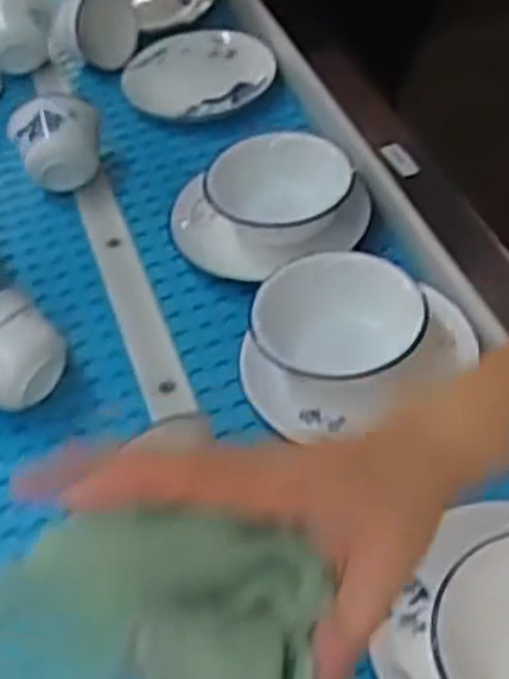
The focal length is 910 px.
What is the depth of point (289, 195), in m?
0.675
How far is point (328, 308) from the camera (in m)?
0.572
